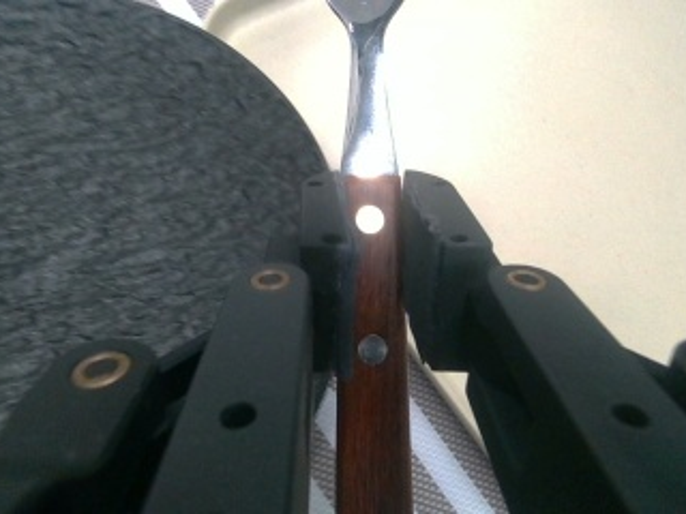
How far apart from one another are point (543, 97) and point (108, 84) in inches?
7.70

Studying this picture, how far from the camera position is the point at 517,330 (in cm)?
6.8

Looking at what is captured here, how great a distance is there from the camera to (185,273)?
0.526 feet

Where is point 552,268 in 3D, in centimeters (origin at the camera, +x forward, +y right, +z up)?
(20.0, 9.0, -0.5)

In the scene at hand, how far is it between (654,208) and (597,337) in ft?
0.637

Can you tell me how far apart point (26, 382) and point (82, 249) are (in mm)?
45

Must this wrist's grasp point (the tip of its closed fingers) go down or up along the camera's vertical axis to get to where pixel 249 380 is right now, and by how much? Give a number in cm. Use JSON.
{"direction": "down", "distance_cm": 2.0}

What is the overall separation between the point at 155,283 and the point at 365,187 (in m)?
0.090

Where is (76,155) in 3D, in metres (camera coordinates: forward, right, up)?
(0.166, -0.096, 0.037)

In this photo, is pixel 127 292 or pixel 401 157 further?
pixel 401 157

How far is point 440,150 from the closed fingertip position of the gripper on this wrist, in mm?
115

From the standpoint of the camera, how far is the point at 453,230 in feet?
0.293

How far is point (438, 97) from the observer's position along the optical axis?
0.710ft

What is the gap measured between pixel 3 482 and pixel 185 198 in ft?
0.430

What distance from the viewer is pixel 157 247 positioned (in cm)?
16.2

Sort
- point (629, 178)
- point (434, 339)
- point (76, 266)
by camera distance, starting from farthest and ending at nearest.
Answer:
point (629, 178) → point (76, 266) → point (434, 339)

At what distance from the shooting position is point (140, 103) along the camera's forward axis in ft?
0.567

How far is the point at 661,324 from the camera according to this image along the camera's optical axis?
0.662 ft

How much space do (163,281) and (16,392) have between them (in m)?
0.054

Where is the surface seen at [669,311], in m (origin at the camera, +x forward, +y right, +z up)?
(0.204, 0.144, -0.024)

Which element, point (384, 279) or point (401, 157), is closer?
point (384, 279)

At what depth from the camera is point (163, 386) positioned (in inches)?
2.71

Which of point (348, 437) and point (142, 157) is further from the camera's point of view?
point (142, 157)

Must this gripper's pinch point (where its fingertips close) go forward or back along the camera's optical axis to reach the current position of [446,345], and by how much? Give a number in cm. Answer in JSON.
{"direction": "back", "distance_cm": 1.7}

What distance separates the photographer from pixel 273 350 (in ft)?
0.213

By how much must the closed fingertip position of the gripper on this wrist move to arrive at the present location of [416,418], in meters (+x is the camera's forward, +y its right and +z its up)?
(0.063, 0.023, -0.064)

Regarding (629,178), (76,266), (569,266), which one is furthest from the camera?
(629,178)
